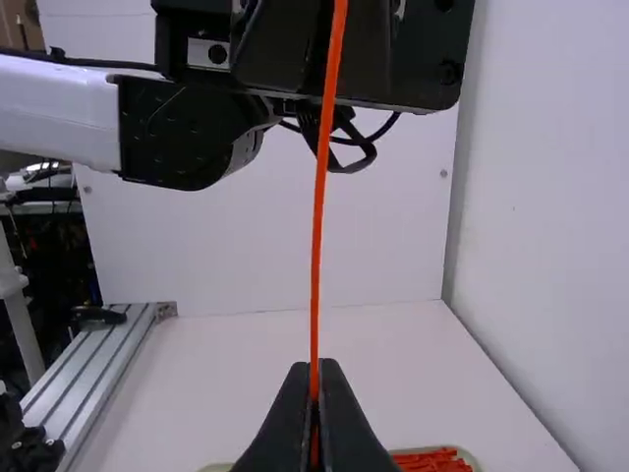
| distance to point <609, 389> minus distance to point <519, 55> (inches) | -6.2 |
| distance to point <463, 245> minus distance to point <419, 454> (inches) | 13.8 |
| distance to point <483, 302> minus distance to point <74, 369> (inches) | 5.2 |
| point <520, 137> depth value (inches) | 25.3 |
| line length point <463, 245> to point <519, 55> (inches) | 15.5 |
